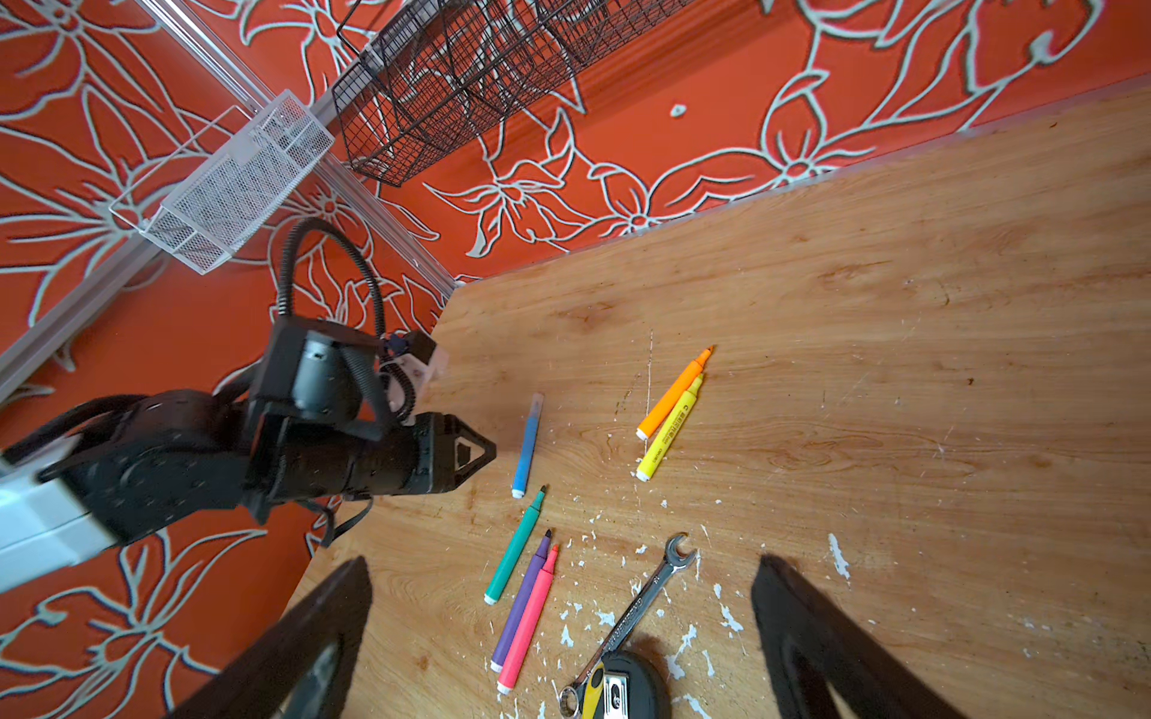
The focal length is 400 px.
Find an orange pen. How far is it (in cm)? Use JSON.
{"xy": [649, 425], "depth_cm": 42.9}
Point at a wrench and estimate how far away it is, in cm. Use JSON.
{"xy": [677, 562], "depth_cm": 34.6}
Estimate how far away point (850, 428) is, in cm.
33.3
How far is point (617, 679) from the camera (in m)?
0.296
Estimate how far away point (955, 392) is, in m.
0.306
